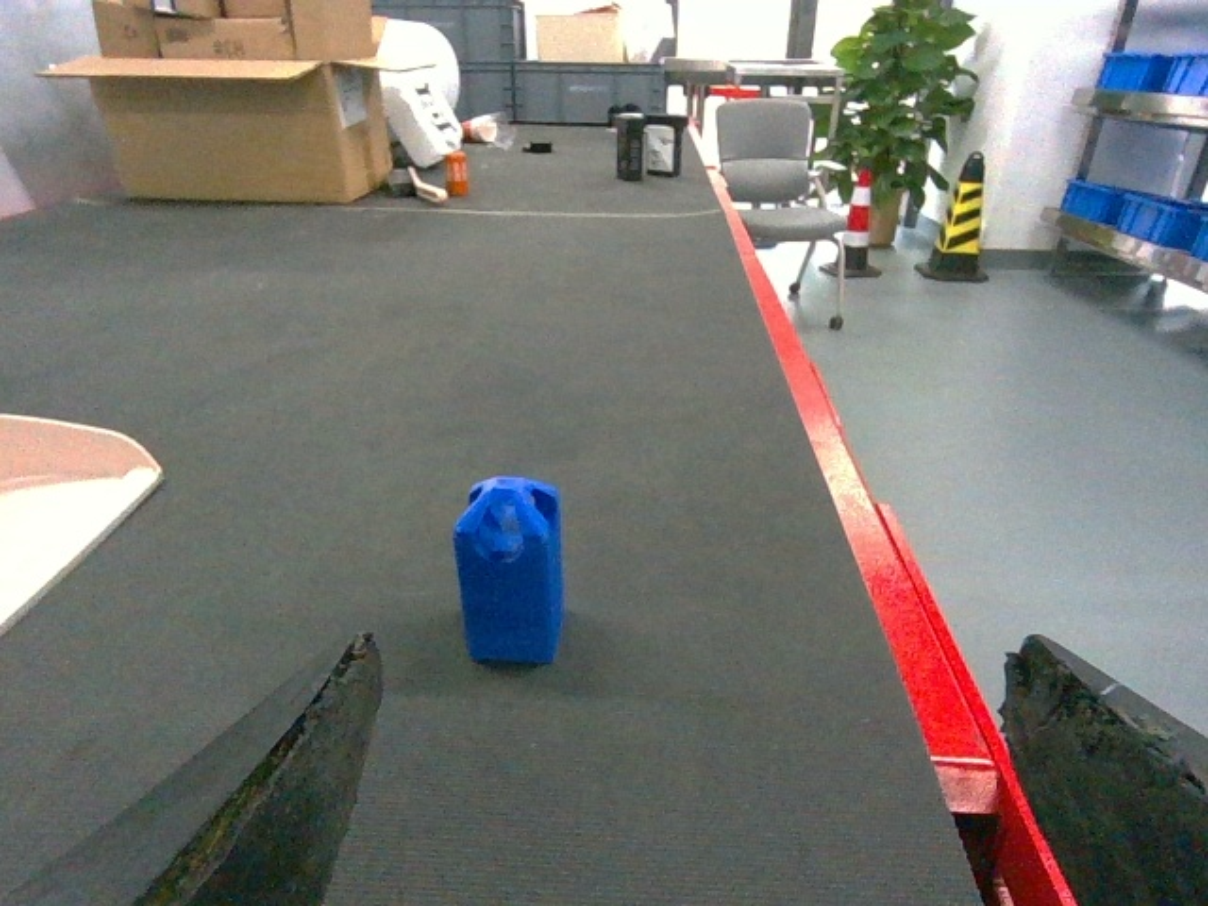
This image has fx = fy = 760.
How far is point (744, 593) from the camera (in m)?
0.454
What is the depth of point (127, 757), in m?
0.347
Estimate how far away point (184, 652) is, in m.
0.408
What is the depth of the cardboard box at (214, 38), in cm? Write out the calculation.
True span ~ 24.8 cm
Opposite edges: (159, 37), (293, 40)
Span in the image = sqrt((293 - 159)**2 + (40 - 37)**2) = 134 px
Depth = focal length * true span / span in the image = 760 * 24.8 / 134 = 140.7 cm
